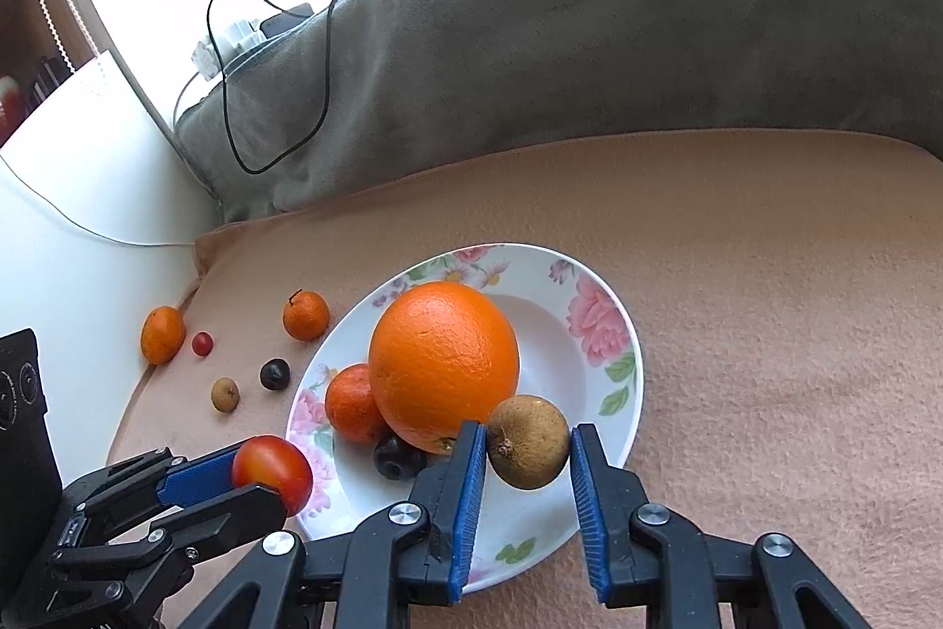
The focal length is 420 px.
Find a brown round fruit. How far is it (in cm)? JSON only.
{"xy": [526, 428], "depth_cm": 11.5}
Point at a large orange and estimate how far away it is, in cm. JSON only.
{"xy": [443, 346], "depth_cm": 15.1}
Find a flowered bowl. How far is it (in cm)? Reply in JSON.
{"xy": [574, 331], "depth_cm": 18.7}
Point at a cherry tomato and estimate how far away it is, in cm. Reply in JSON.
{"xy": [266, 459], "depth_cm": 12.2}
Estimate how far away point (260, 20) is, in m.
0.298
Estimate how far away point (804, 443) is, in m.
0.135
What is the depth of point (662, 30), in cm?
20.5
